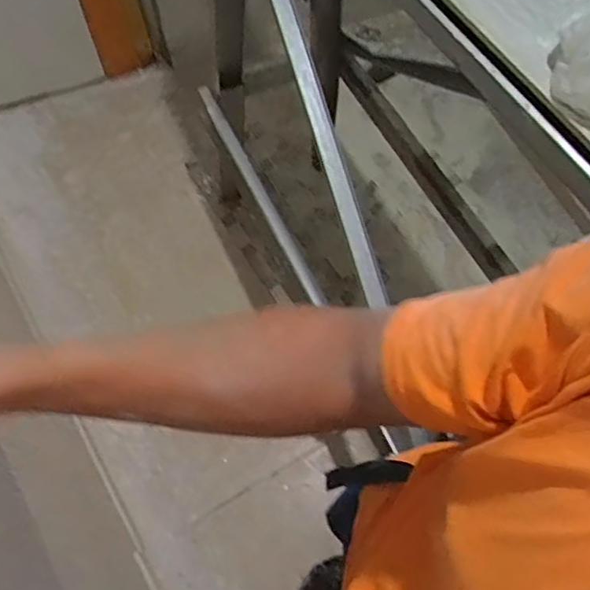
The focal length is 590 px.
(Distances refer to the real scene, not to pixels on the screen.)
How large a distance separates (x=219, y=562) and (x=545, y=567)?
4.150ft

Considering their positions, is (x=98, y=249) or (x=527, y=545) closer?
(x=527, y=545)

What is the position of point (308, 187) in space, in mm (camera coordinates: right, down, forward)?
(46, -352, 1915)

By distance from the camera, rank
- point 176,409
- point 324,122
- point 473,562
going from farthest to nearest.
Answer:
1. point 324,122
2. point 176,409
3. point 473,562

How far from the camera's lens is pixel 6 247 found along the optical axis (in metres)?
1.833

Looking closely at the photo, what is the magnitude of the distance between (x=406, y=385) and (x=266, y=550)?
3.946ft

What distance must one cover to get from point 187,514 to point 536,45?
1.233 m

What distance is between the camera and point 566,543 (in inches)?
10.05

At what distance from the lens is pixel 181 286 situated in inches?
70.54

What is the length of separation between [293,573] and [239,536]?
15.1cm

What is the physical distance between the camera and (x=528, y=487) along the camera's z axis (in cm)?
28.1

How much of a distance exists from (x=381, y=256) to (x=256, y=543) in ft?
2.950

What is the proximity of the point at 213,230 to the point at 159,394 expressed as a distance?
59.15 inches

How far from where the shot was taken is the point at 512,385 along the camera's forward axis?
299mm

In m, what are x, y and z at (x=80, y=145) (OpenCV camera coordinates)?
(-0.710, -0.499, 2.006)

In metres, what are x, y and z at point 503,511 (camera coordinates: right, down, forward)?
(0.105, 0.108, 0.292)

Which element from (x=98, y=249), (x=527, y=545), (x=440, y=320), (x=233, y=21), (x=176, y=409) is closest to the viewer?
(x=527, y=545)

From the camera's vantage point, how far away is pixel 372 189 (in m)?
1.988

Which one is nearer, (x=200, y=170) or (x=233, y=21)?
(x=233, y=21)

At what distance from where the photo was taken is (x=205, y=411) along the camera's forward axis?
0.395 meters

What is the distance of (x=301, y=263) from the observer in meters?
1.261

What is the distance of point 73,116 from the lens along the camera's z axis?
6.566ft

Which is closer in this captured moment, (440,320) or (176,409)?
(440,320)
